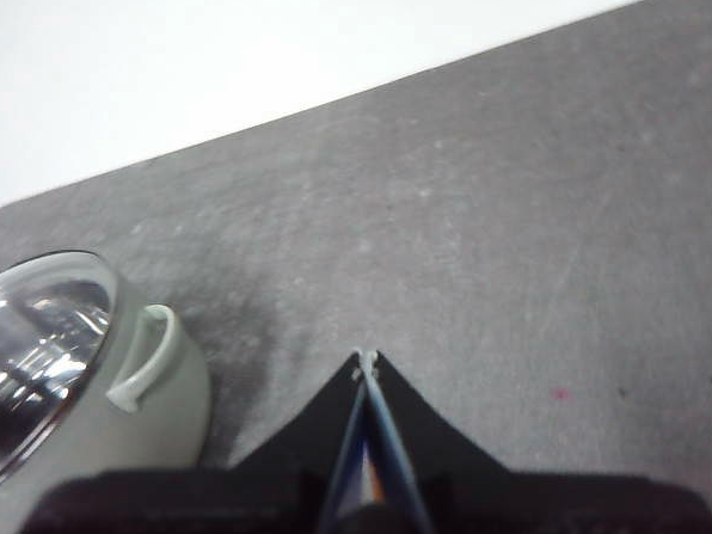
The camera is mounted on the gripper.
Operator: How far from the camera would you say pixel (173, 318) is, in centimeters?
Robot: The depth is 36.1 cm.
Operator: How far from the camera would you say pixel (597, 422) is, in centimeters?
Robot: The depth is 32.9 cm.
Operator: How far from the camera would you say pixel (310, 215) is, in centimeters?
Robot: The depth is 60.3 cm.
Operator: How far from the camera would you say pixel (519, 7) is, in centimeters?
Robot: The depth is 67.9 cm.
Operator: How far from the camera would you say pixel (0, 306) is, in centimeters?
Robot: The depth is 44.5 cm.
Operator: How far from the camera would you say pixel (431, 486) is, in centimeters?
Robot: The depth is 6.8 cm.
